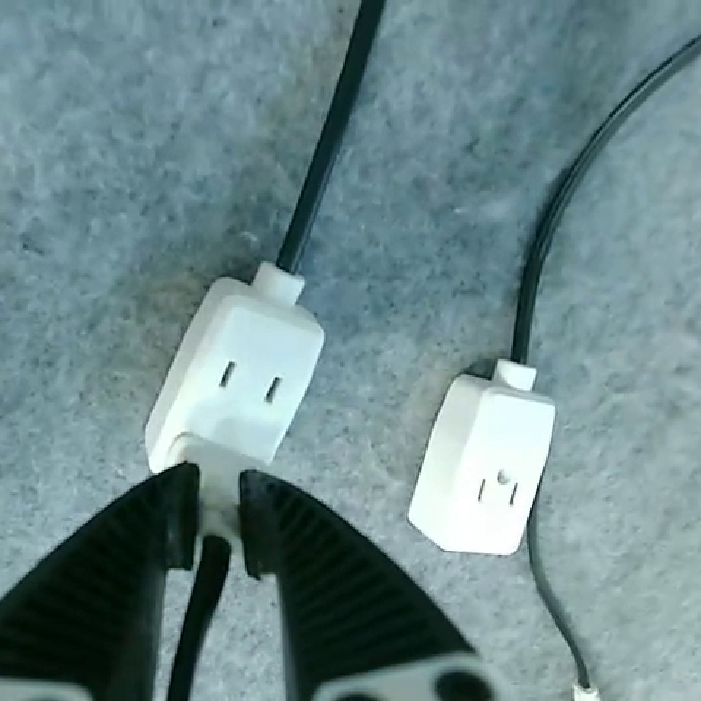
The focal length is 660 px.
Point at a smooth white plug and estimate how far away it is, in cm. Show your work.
Pixel: (482, 466)
Edge pixels: (456, 551), (515, 363)
Size in pixels = sqrt((515 - 456)^2 + (551 - 363)^2) = 197 px
True size: about 5.6 cm
Distance from the camera = focal length * true size / size in pixels = 660 * 5.6 / 197 = 18.8 cm
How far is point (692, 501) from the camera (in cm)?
24.8
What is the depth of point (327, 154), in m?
0.153
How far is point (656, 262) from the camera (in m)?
0.200
